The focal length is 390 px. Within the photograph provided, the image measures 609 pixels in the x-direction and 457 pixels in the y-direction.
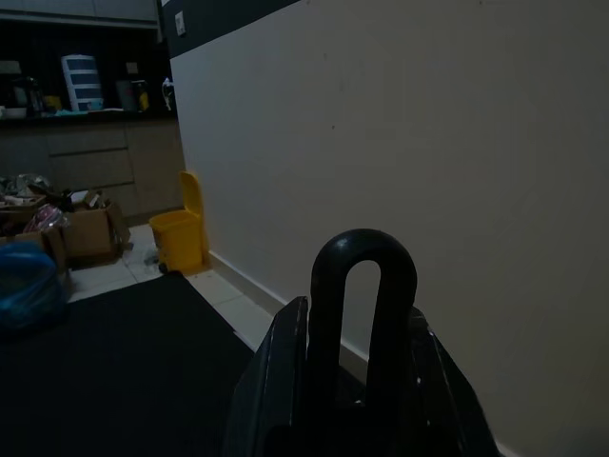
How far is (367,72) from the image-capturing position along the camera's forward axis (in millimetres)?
797

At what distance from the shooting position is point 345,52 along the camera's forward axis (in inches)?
32.78

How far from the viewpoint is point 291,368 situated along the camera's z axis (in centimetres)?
7.2

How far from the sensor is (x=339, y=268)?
0.078 m

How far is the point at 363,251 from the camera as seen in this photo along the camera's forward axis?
7.6 centimetres

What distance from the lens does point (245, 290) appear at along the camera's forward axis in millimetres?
1540

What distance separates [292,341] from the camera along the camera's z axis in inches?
3.06

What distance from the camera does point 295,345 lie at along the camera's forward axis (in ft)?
0.252
